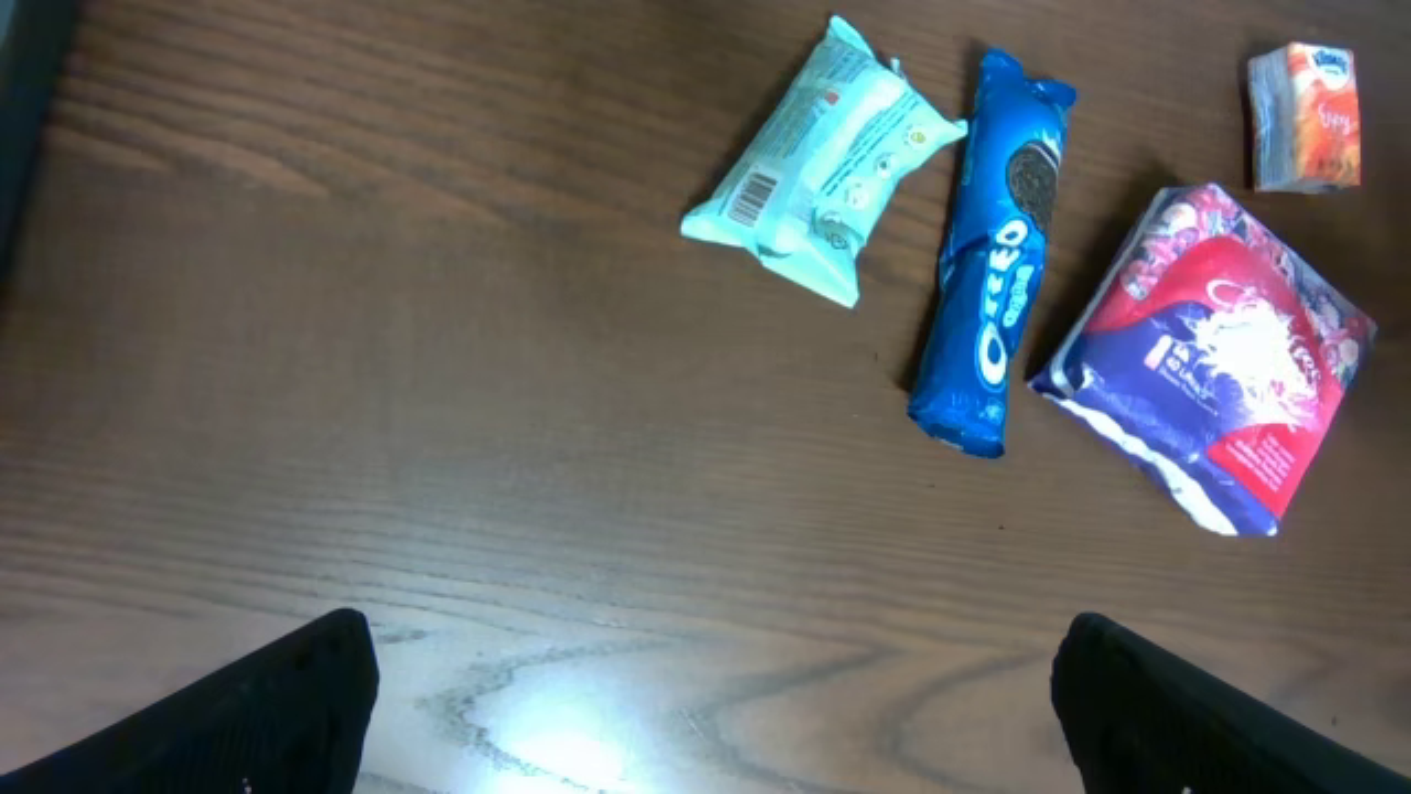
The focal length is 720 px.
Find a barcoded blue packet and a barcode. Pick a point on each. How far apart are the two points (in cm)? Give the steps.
Barcoded blue packet: pixel (849, 133), depth ≈ 31.3 cm
Barcode: pixel (761, 184), depth ≈ 30.9 cm
Difference in the image plane ≈ 4.6 cm
Depth difference = 31.3 - 30.9 = 0.4 cm
Straight-line distance = sqrt(difference in the image plane^2 + depth difference^2) = sqrt(4.6^2 + 0.4^2) = 4.6 cm
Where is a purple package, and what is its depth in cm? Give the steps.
Location: (1202, 367)
Opposite edges: (1108, 273), (1319, 444)
Span in pixels = sqrt((1319 - 1108)^2 + (444 - 273)^2) = 272 px
Real span ≈ 13.4 cm
Distance = focal length * real span / span in pixels = 720 * 13.4 / 272 = 35.5 cm
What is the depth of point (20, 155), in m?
0.273
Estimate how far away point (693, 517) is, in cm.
33.6
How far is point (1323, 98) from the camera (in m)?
0.367
